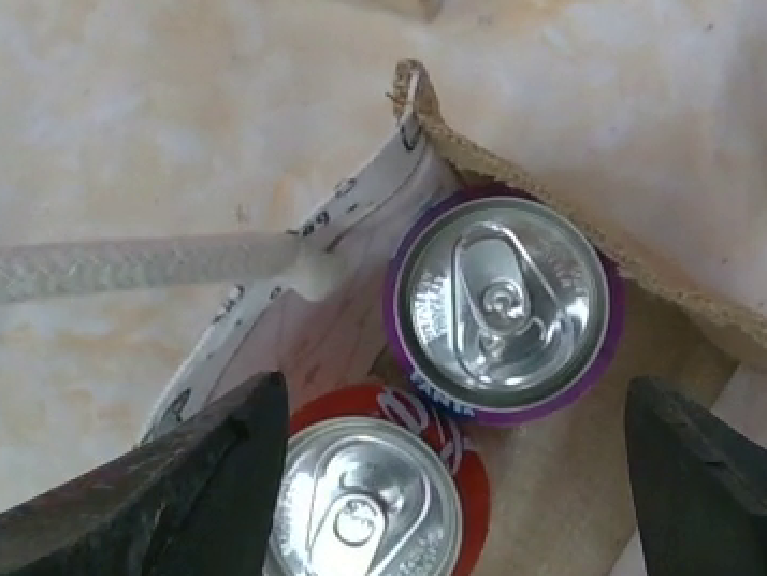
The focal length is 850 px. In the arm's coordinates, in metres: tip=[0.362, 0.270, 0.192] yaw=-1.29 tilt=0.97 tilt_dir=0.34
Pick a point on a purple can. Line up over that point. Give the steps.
Purple can: at (501, 306)
Going straight down, the gripper lands at: (480, 381)
Error right in the picture ≈ 0.006 m
Error up in the picture ≈ 0.019 m
Picture right, in the arm's axes = (cos(yaw), sin(yaw)) = (cos(-1.29), sin(-1.29)) = (0.277, -0.961)
Picture up, in the arm's axes = (-sin(yaw), cos(yaw)) = (0.961, 0.277)
Move = error right × picture right + error up × picture up = 0.006 × (0.277, -0.961) + 0.019 × (0.961, 0.277) = (0.020, -0.001) m
Goal = tip + move = (0.362, 0.270) + (0.020, -0.001) = (0.382, 0.269) m
Length of the move = √(0.020² + (-0.001)²) = 0.02002 m
Lined up before moving (within 0.02 m)? 0.02002 ≥ 0.02, so no
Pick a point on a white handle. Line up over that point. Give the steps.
White handle: at (31, 284)
Going straight down, the gripper lands at: (480, 381)
Error right in the picture ≈ -0.073 m
Error up in the picture ≈ 0.018 m
Picture right, in the arm's axes = (cos(yaw), sin(yaw)) = (cos(-1.29), sin(-1.29)) = (0.277, -0.961)
Picture up, in the arm's axes = (-sin(yaw), cos(yaw)) = (0.961, 0.277)
Move = error right × picture right + error up × picture up = -0.073 × (0.277, -0.961) + 0.018 × (0.961, 0.277) = (-0.003, 0.075) m
Goal = tip + move = (0.362, 0.270) + (-0.003, 0.075) = (0.359, 0.345) m
Length of the move = √((-0.003)² + 0.075²) = 0.075 m
Lined up before moving (within 0.02 m)? 0.075 ≥ 0.02, so no
